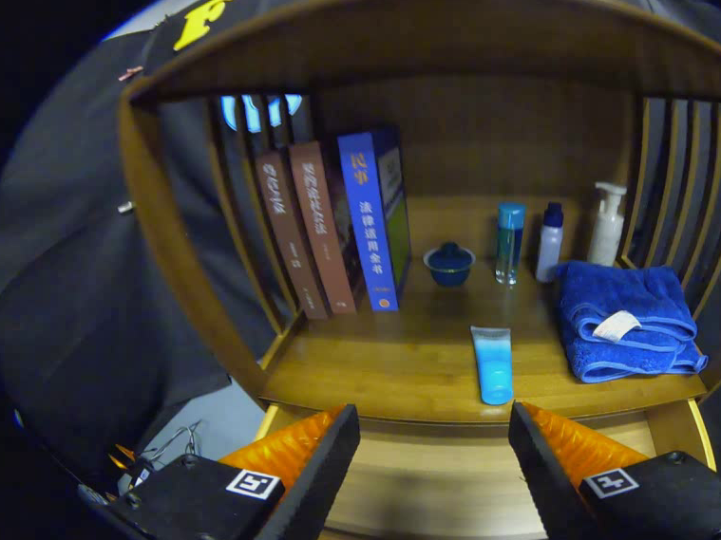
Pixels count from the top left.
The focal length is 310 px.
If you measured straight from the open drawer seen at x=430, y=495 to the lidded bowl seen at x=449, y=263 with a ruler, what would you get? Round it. 0.36 meters
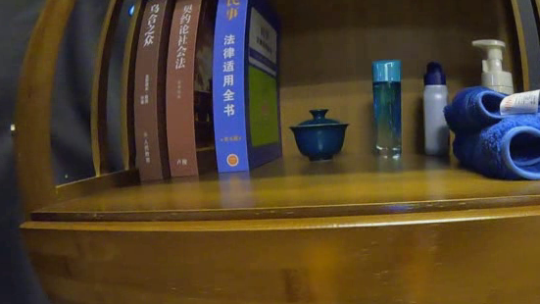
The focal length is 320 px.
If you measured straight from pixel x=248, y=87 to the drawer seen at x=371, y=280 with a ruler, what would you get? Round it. 0.30 meters
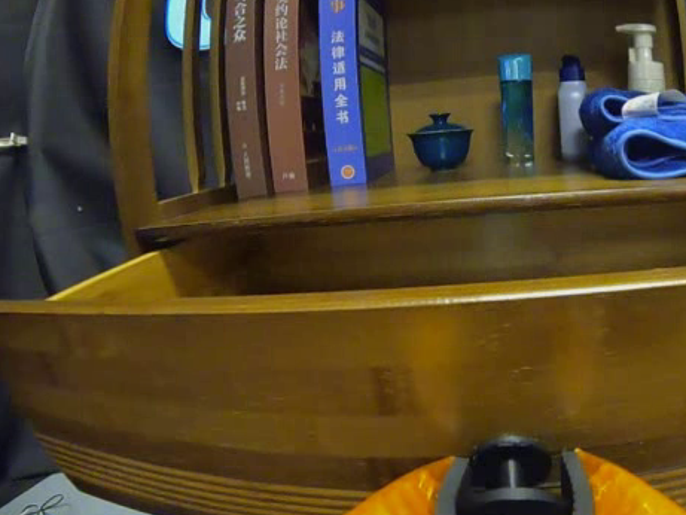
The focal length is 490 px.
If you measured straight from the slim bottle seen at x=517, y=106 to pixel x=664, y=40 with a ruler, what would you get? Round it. 0.26 meters
